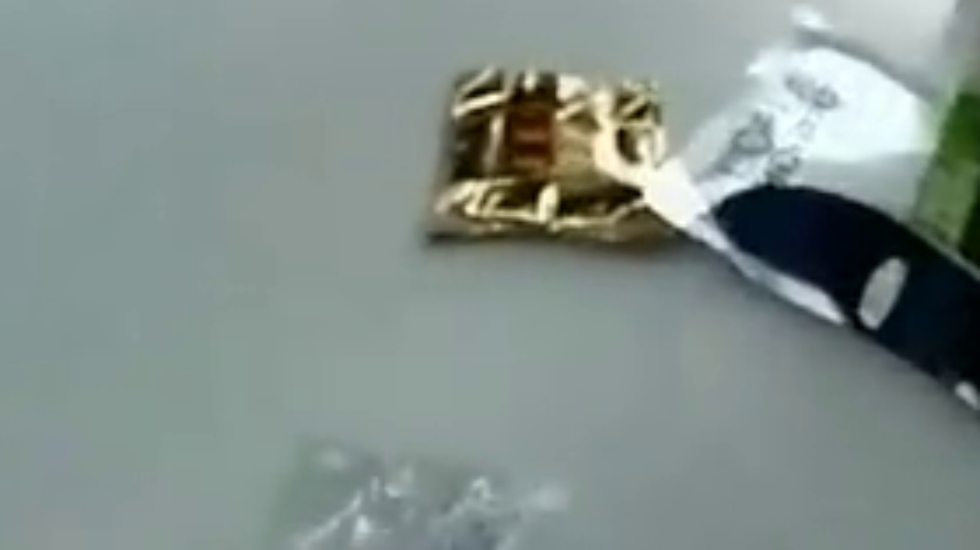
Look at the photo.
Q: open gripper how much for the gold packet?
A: 59 mm.
